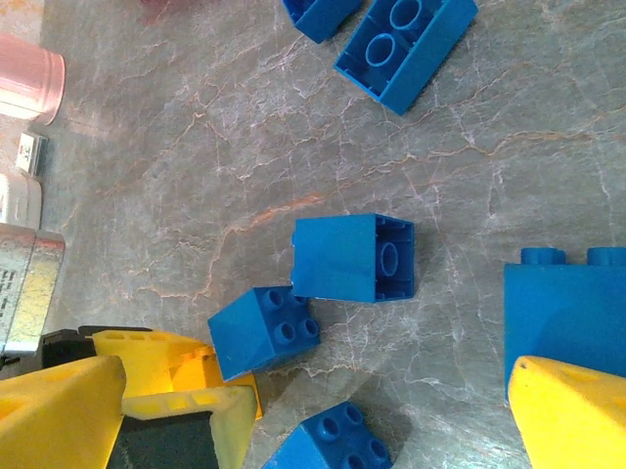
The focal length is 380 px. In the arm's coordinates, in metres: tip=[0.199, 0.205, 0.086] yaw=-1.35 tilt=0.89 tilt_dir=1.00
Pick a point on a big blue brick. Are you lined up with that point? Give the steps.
Big blue brick: at (266, 326)
Going straight down, the gripper lands at: (440, 340)
Gap right in the picture ≈ -0.064 m
Gap up in the picture ≈ 0.004 m
Picture right, in the arm's axes = (cos(yaw), sin(yaw)) = (cos(-1.35), sin(-1.35)) = (0.219, -0.976)
Picture up, in the arm's axes = (-sin(yaw), cos(yaw)) = (0.976, 0.219)
Move = gap right * picture right + gap up * picture up = -0.064 * (0.219, -0.976) + 0.004 * (0.976, 0.219) = (-0.010, 0.063) m
Goal = tip + move = (0.199, 0.205) + (-0.010, 0.063) = (0.189, 0.268) m
Distance to move = sqrt((-0.010)^2 + 0.063^2) = 0.064 m
Lined up (within 0.02 m)? 0.064 >= 0.02, so no
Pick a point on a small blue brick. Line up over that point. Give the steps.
Small blue brick: at (331, 440)
Going straight down, the gripper lands at: (440, 340)
Gap right in the picture ≈ -0.034 m
Gap up in the picture ≈ -0.037 m
Picture right, in the arm's axes = (cos(yaw), sin(yaw)) = (cos(-1.35), sin(-1.35)) = (0.219, -0.976)
Picture up, in the arm's axes = (-sin(yaw), cos(yaw)) = (0.976, 0.219)
Move = gap right * picture right + gap up * picture up = -0.034 * (0.219, -0.976) + (-0.037) * (0.976, 0.219) = (-0.044, 0.025) m
Goal = tip + move = (0.199, 0.205) + (-0.044, 0.025) = (0.155, 0.230) m
Distance to move = sqrt((-0.044)^2 + 0.025^2) = 0.051 m
Lined up already (within 0.02 m)? 0.051 >= 0.02, so no
